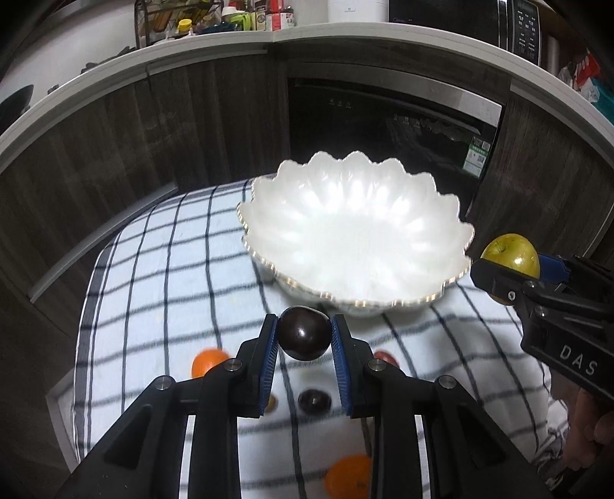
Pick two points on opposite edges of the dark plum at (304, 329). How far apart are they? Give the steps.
True span ~ 2.7 cm
Opposite edges: (299, 360), (308, 307)
Span in pixels = sqrt((308 - 299)**2 + (360 - 307)**2) = 54 px
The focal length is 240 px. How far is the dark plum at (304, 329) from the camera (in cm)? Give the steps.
Depth = focal length * true span / span in pixels = 240 * 2.7 / 54 = 12.0 cm
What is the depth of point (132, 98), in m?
0.334
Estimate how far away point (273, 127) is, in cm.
69.8
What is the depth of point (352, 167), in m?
0.359
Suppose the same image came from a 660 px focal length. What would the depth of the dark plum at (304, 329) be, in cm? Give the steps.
Depth = focal length * true span / span in pixels = 660 * 2.7 / 54 = 33.0 cm
